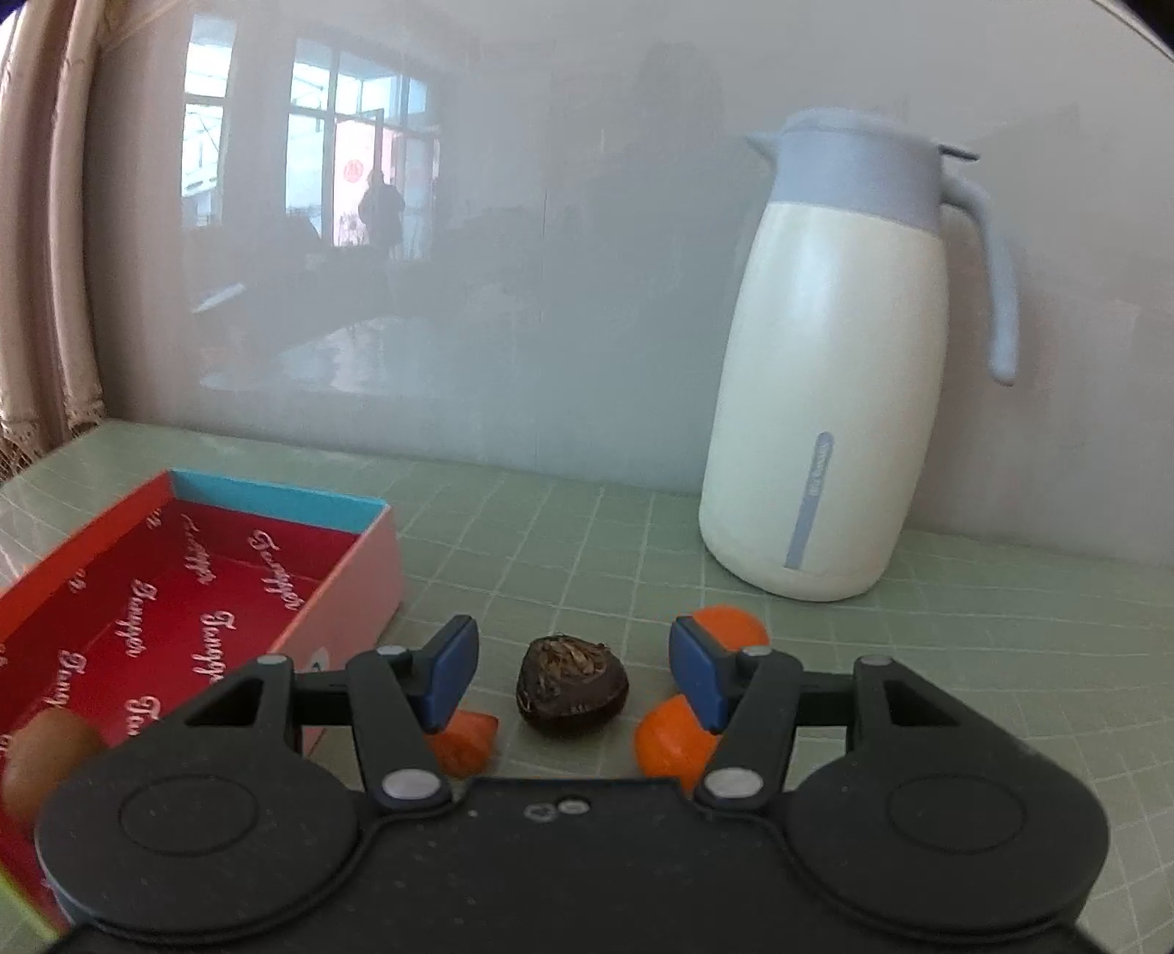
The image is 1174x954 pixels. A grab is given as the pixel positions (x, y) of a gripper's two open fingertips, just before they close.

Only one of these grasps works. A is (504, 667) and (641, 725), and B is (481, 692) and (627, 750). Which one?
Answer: A

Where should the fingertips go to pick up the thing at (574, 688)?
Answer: [[492, 693], [649, 693]]

